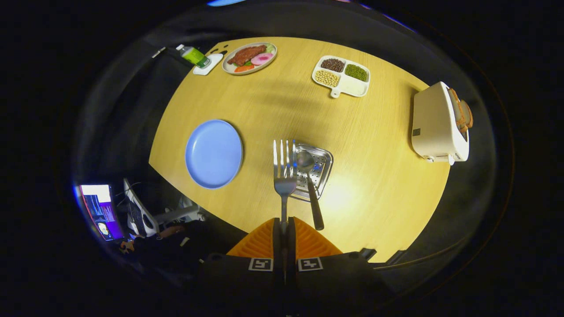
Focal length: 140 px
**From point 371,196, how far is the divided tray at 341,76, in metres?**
roughly 0.392 m

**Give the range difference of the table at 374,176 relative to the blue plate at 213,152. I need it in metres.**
roughly -0.082 m

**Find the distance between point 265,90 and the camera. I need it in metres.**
roughly 0.377 m

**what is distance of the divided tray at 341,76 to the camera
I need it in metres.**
roughly 0.323 m

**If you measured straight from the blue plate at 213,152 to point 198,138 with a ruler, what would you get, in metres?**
roughly 0.081 m

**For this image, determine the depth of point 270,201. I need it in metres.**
roughly 0.365 m

